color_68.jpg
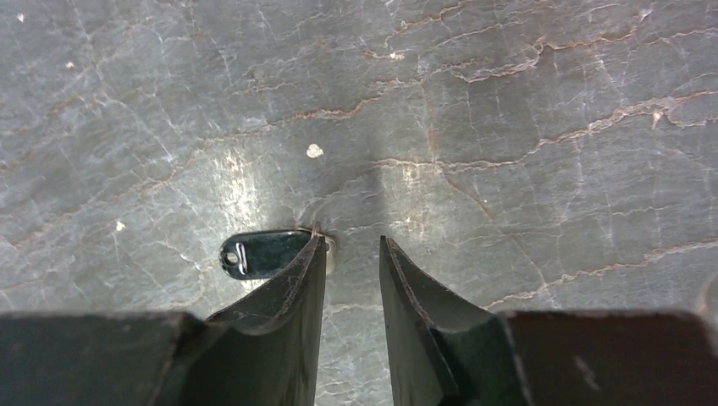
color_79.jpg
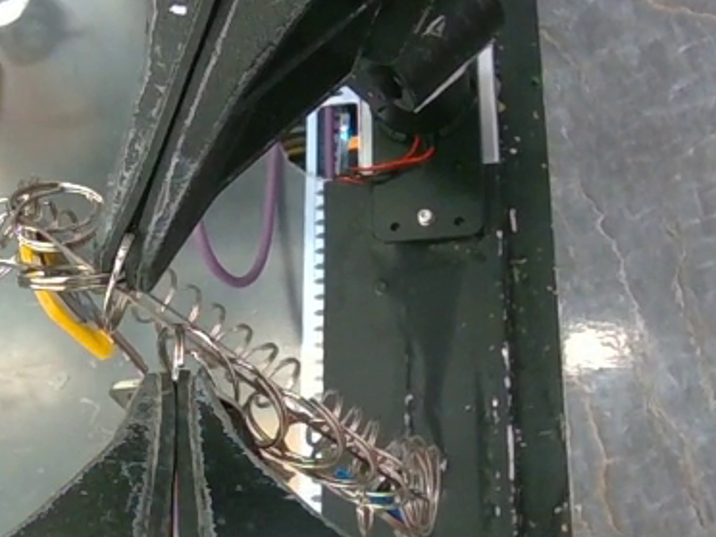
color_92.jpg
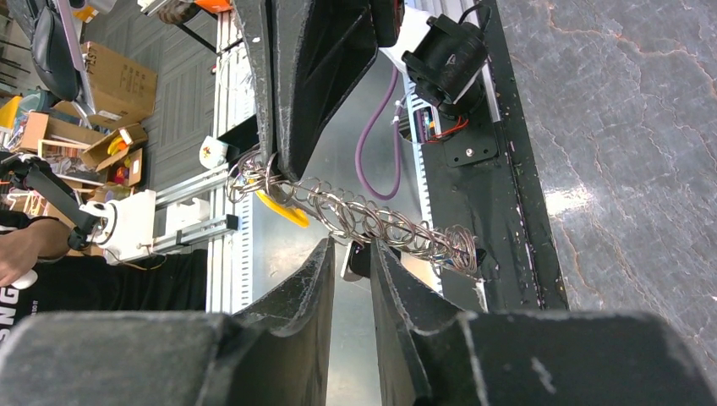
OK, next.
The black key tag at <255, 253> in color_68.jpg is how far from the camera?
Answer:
It's about 17.0 cm away.
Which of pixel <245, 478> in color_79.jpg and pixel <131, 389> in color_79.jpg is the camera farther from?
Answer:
pixel <131, 389> in color_79.jpg
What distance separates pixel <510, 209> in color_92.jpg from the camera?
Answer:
Roughly 46.2 cm from the viewpoint.
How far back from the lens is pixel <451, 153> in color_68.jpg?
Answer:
It's 16.7 cm away.
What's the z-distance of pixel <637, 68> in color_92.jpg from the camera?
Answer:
Depth: 42.2 cm.
